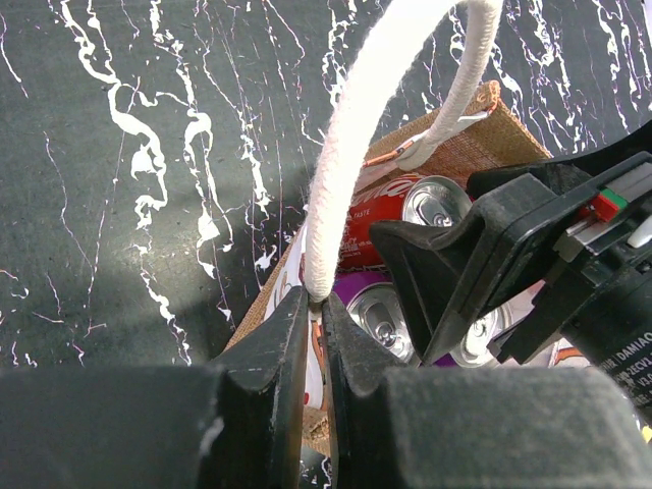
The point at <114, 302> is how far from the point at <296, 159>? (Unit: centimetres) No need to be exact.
roughly 17 centimetres
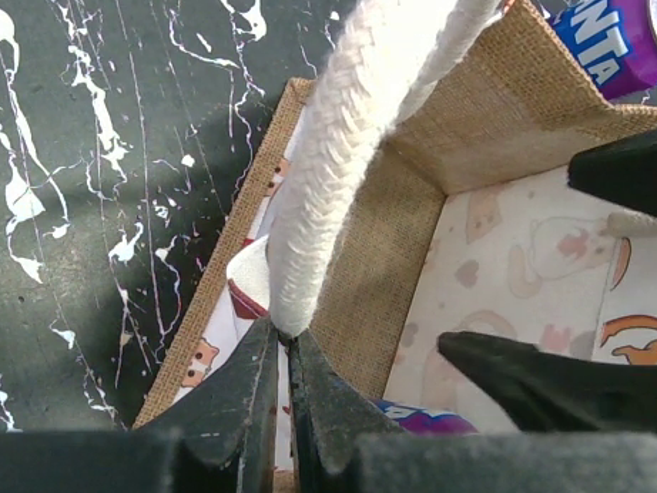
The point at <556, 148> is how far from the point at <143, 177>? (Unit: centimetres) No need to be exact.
roughly 19 centimetres
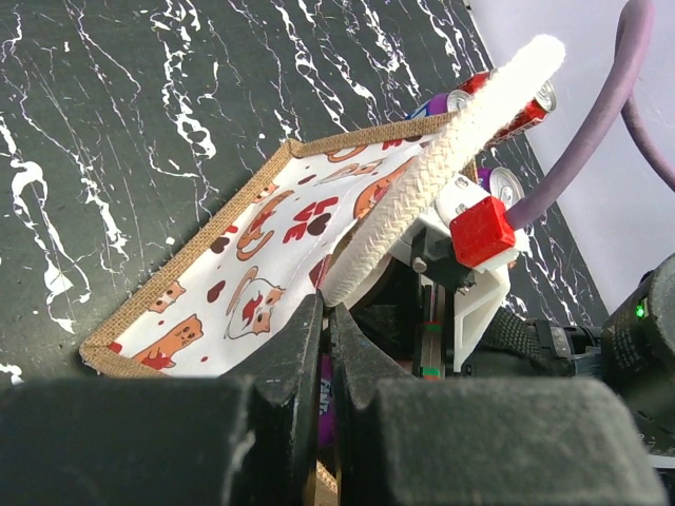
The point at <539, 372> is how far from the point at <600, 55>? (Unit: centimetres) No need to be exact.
roughly 63 centimetres
